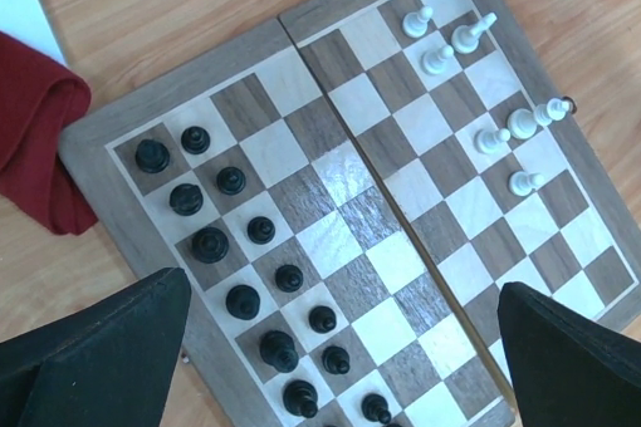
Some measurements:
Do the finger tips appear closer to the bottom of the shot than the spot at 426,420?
no
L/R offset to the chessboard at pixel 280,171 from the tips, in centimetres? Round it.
4 cm to the left
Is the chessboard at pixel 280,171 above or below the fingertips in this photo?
above
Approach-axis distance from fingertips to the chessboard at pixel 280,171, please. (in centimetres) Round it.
around 14 cm
